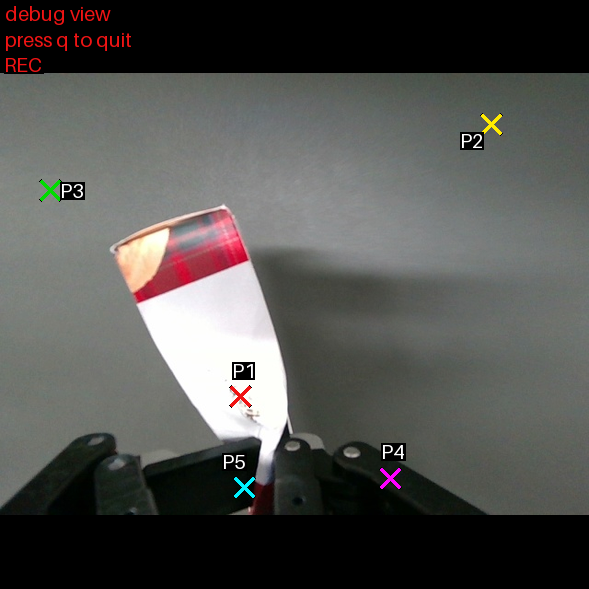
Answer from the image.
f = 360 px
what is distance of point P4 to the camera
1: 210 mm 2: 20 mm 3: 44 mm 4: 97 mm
4
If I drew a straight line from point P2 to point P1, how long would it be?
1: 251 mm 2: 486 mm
1
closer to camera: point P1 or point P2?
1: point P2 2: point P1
2
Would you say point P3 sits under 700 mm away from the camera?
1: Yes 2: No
1
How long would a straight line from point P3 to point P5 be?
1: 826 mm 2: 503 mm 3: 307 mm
3
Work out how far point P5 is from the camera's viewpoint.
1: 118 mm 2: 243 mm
1
